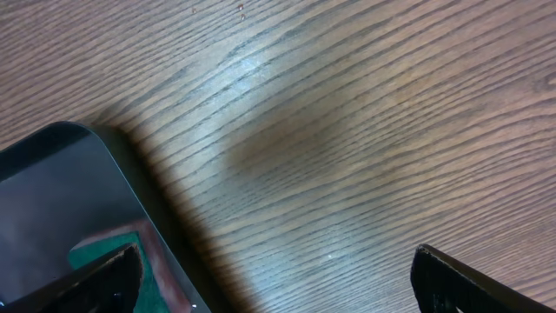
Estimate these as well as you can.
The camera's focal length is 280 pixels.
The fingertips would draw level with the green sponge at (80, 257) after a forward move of 8.6 centimetres.
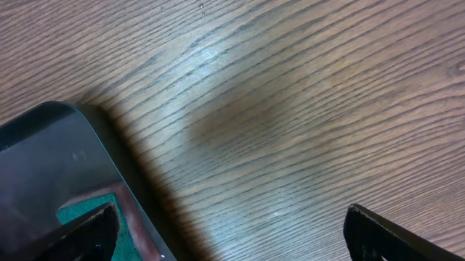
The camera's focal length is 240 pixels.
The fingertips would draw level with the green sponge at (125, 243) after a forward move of 8.2 centimetres.
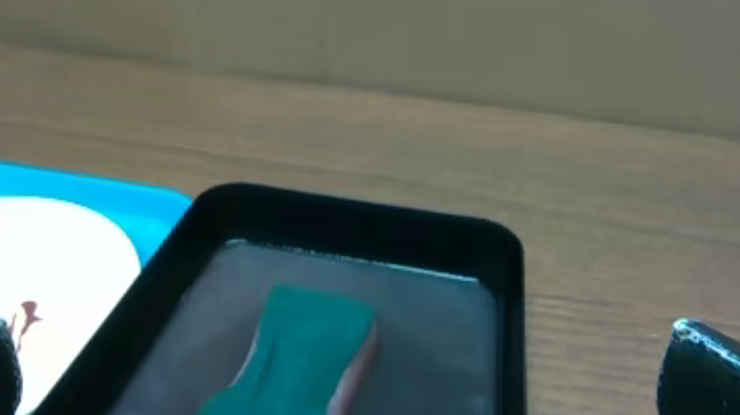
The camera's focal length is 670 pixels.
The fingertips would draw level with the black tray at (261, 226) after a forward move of 27.1 centimetres.
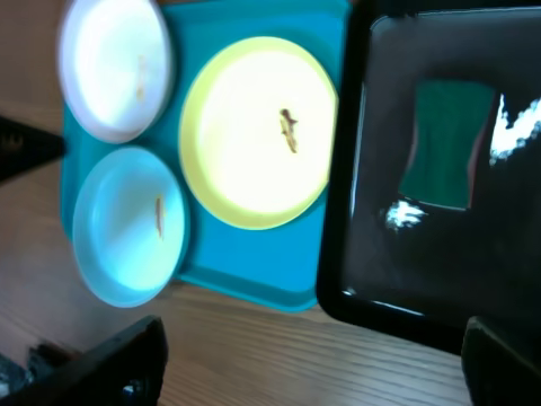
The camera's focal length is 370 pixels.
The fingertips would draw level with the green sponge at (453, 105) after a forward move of 20.7 centimetres.
